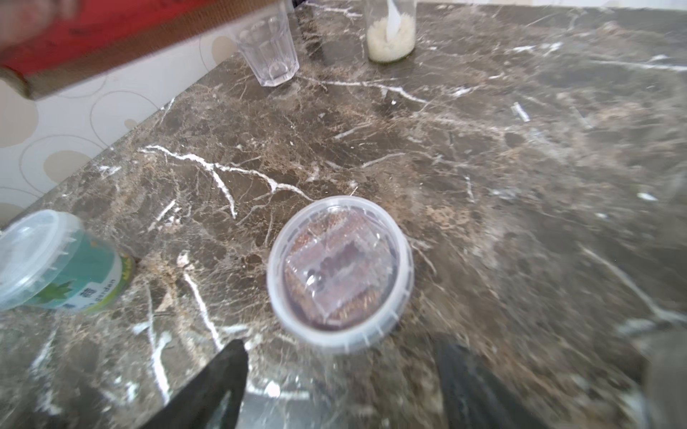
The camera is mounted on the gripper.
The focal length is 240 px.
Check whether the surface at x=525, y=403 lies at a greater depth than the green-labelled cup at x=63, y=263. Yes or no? no
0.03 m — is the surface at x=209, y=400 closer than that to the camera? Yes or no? no
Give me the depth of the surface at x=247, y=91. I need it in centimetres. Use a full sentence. Seen from the camera, the surface at x=247, y=91 lies at a depth of 35.8 cm.
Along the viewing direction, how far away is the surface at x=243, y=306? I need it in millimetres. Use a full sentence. From the viewpoint of this photo, the surface at x=243, y=306 is 180 mm away.
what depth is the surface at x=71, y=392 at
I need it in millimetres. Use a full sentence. Seen from the camera, the surface at x=71, y=392 lies at a depth of 177 mm.
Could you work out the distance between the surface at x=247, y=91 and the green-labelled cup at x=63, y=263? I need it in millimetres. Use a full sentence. A straight line from the surface at x=247, y=91 to the green-labelled cup at x=63, y=263 would be 282 mm long.
